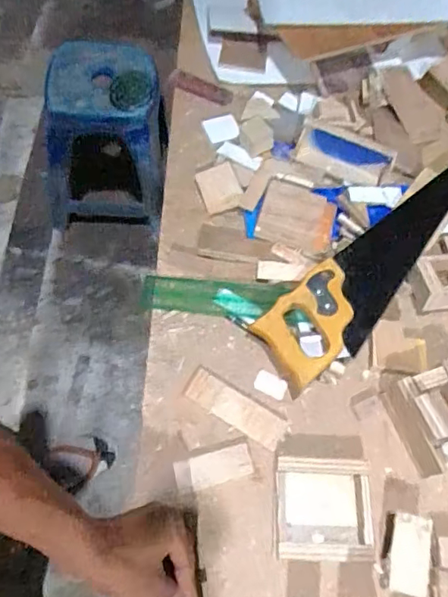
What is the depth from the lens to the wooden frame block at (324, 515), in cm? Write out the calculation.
Edges: (324, 459), (324, 560)
Physical size parallel to the image plane ≈ 10.5 cm
Apparent size = 560 - 459 = 101 px
Focal length ≈ 530 px
Depth = focal length * physical size / apparent size = 530 * 10.5 / 101 = 55.1 cm
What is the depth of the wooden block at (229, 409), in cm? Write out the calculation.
Edges: (189, 379), (282, 438)
Physical size parallel to the image plane ≈ 12.5 cm
Apparent size = sqrt((282 - 189)^2 + (438 - 379)^2) = 110 px
Depth = focal length * physical size / apparent size = 530 * 12.5 / 110 = 60.2 cm
